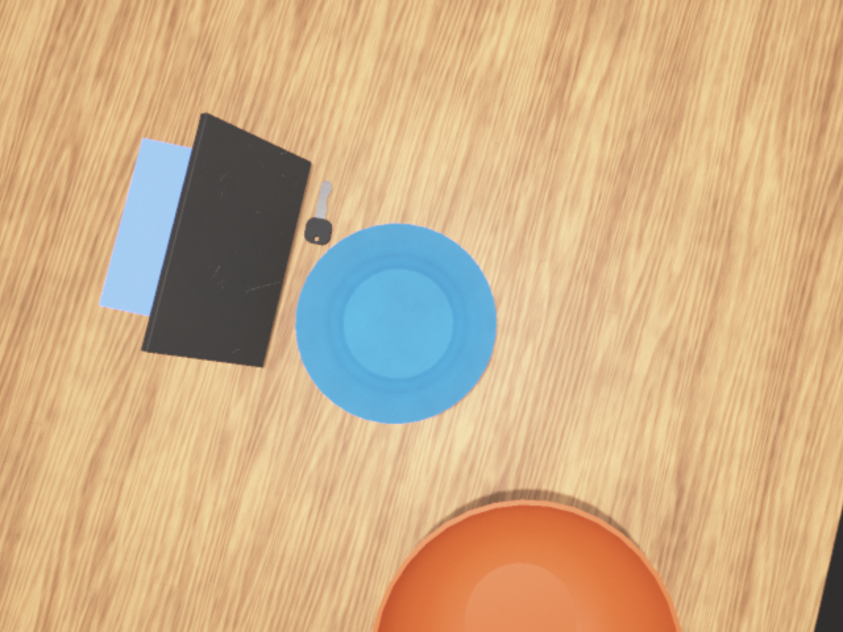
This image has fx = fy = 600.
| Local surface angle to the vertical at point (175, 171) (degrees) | 90 |
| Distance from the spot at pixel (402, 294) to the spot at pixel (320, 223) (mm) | 81 |
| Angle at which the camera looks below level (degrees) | 83 |
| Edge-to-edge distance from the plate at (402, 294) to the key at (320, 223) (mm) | 16 |
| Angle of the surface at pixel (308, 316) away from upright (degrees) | 72 |
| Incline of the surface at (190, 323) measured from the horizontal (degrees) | 52 |
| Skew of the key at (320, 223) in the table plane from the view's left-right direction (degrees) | 79 |
